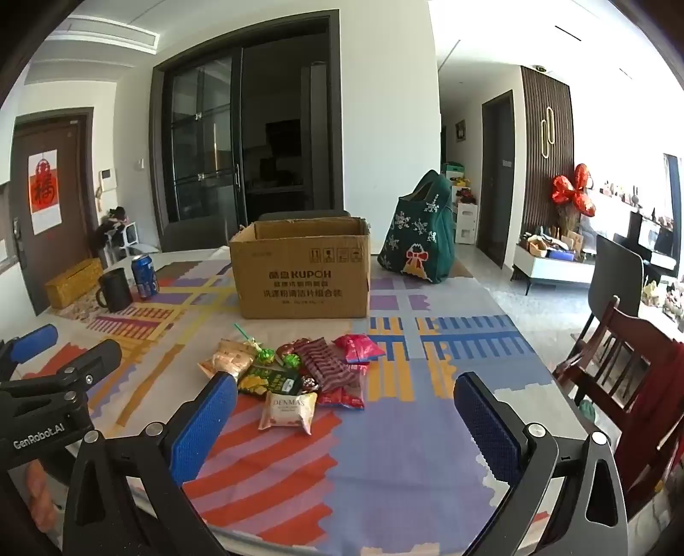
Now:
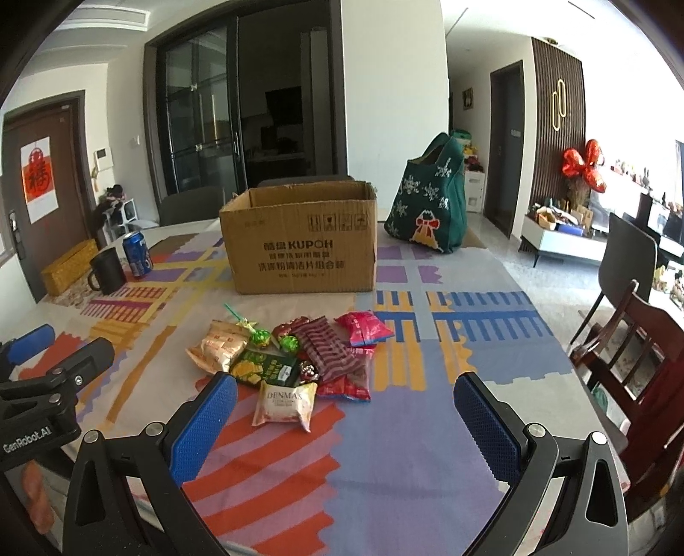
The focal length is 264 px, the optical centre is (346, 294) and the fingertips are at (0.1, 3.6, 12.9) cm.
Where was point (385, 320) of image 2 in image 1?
[378, 342]
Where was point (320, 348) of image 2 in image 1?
[319, 364]
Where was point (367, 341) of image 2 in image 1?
[361, 358]
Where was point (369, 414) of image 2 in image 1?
[364, 420]
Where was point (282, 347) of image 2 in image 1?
[286, 363]
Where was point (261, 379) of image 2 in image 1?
[267, 390]
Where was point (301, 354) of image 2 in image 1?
[303, 369]
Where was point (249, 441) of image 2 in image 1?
[256, 443]
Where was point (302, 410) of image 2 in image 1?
[304, 415]
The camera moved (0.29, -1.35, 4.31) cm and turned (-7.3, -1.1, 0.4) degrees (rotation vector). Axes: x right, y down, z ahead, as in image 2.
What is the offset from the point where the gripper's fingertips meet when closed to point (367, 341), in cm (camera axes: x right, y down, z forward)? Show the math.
In image 1: (361, 358)
Lens distortion: too large to triangulate
Estimated depth: about 30.4 cm
Right of the camera = (x - centre x) * depth / focal length = (367 - 346) * 30.4 / 264 = 2.4 cm
Down from the camera = (y - centre y) * depth / focal length = (341 - 294) * 30.4 / 264 = 5.4 cm
Offset = (right, down, depth) - fingertips = (2.4, 5.4, 30.4) - (0.1, 3.6, 12.9) = (2.3, 1.8, 17.5) cm
If I closed now, would that point be between the fingertips? no
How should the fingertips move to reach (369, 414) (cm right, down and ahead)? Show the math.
In image 1: (364, 420)
Lens distortion: too large to triangulate
Estimated depth: about 24.2 cm
Right of the camera: about 2.3 cm
Down from the camera: about 11.8 cm
Offset = (right, down, depth) - fingertips = (2.3, 11.8, 24.2) - (0.1, 3.6, 12.9) = (2.2, 8.2, 11.3) cm
If I closed now, would that point be between the fingertips? no
